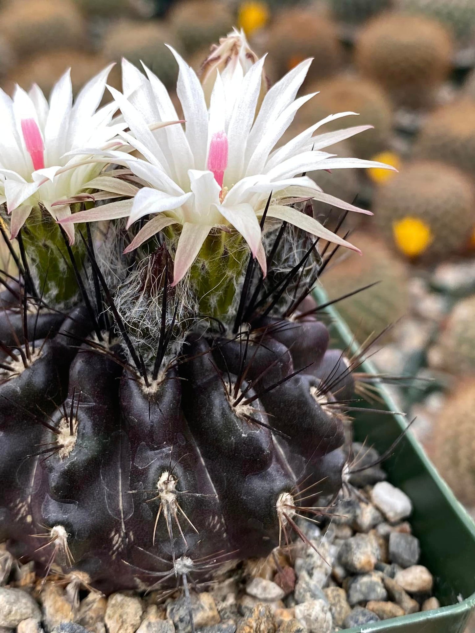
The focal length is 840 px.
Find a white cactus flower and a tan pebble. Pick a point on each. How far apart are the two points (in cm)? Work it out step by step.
White cactus flower: pixel (221, 157), depth ~ 13.0 cm
Tan pebble: pixel (415, 579), depth ~ 16.1 cm
Offset across the image ~ 8.3 cm
Depth offset = 16.1 - 13.0 = 3.1 cm
Total distance = sqrt(offset across the image**2 + depth offset**2) = sqrt(8.3**2 + 3.1**2) = 8.9 cm
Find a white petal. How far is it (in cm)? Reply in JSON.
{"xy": [243, 121], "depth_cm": 13.3}
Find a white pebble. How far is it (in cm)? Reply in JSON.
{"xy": [391, 501], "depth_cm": 17.5}
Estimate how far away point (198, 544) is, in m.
0.139
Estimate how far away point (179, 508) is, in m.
0.134
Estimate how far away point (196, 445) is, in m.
0.138
